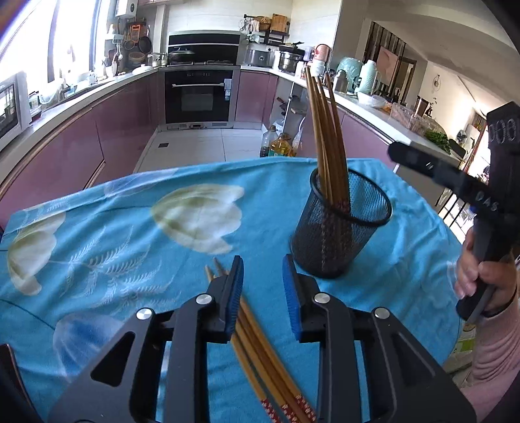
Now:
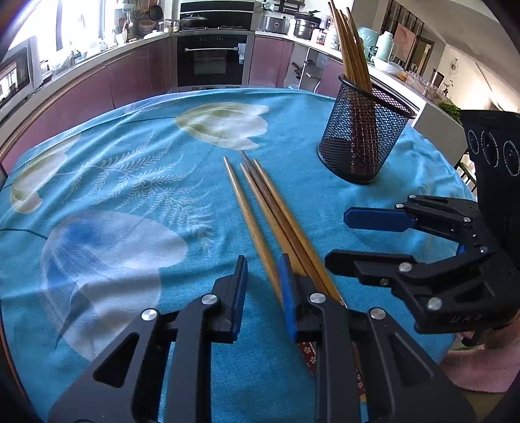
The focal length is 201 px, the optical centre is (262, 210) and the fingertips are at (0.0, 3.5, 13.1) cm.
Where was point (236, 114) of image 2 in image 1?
[210, 201]
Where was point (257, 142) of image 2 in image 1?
[230, 242]
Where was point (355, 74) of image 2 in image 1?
[331, 174]
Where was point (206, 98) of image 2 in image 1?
[181, 181]
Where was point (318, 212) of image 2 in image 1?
[285, 320]
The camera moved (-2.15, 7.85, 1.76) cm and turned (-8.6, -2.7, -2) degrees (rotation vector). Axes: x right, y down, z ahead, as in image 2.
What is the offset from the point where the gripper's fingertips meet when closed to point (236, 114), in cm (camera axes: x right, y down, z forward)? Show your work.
Same point in image 1: (210, 201)
Lens distortion: too large to triangulate
Estimated depth ≈ 25.4 cm
Right of the camera ≈ -3.6 cm
Down from the camera ≈ -13.3 cm
Offset = (right, down, depth) − fingertips = (-3.6, -13.3, 25.4) − (0.0, 3.5, 13.1) = (-3.6, -16.8, 12.3) cm
Between the fingers? no
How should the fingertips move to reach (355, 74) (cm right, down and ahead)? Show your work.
Same point in image 1: (331, 174)
Lens distortion: too large to triangulate
Estimated depth ≈ 16.4 cm
Right of the camera ≈ 10.2 cm
Down from the camera ≈ -14.8 cm
Offset = (right, down, depth) − fingertips = (10.2, -14.8, 16.4) − (0.0, 3.5, 13.1) = (10.2, -18.3, 3.3) cm
Between the fingers? no
